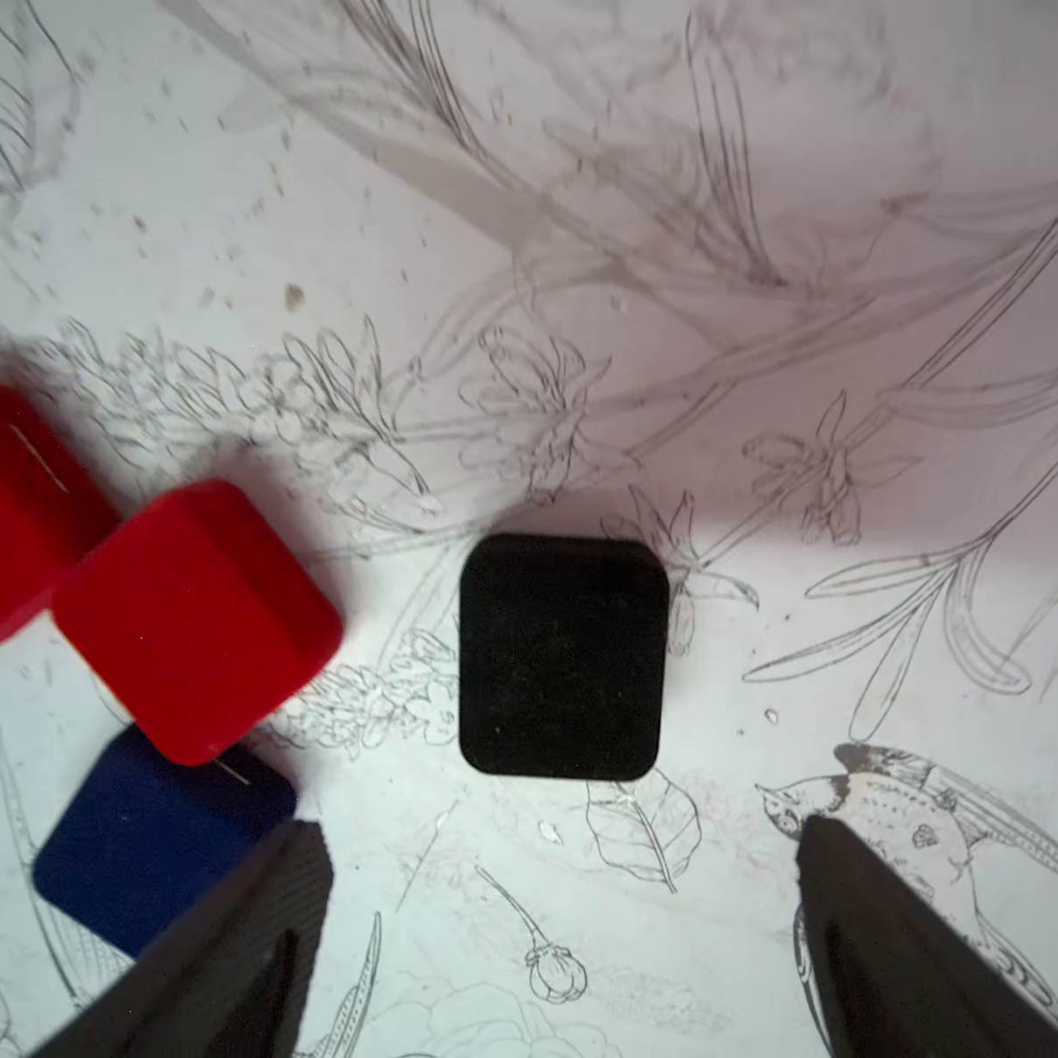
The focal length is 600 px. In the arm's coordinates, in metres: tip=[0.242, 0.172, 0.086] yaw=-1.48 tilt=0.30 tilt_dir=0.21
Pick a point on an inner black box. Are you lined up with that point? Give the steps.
Inner black box: pixel (561, 600)
Spot straight below the gripper: (572, 690)
Offset right in the picture ≈ -0.003 m
Offset up in the picture ≈ 0.022 m
Picture right, in the arm's axes = (cos(yaw), sin(yaw)) = (cos(-1.48), sin(-1.48)) = (0.091, -0.996)
Picture up, in the arm's axes = (-sin(yaw), cos(yaw)) = (0.996, 0.091)
Move = offset right × picture right + offset up × picture up = -0.003 × (0.091, -0.996) + 0.022 × (0.996, 0.091) = (0.022, 0.005) m
Target = tip + move = (0.242, 0.172) + (0.022, 0.005) = (0.264, 0.177) m
Length of the move = √(0.022² + 0.005²) = 0.023 m
Lined up (within 0.02 m)? 0.023 ≥ 0.02, so no
